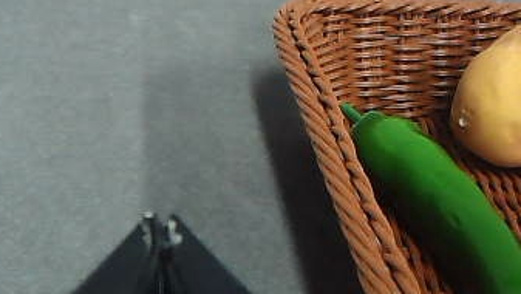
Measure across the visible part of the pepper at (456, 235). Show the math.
Real span ≈ 3.1 cm
Opposite edges: (428, 253), (498, 211)
Apparent span = √((498 − 428)² + (253 − 211)²) = 82 px
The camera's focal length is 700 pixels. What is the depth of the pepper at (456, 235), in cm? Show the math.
Depth = focal length × real span ÷ apparent span = 700 × 3.1 ÷ 82 = 26.5 cm
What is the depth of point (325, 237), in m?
0.300
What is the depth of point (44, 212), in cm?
30.3
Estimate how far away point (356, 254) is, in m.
0.219
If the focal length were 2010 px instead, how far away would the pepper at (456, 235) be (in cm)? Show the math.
Depth = focal length × real span ÷ apparent span = 2010 × 3.1 ÷ 82 = 76.0 cm
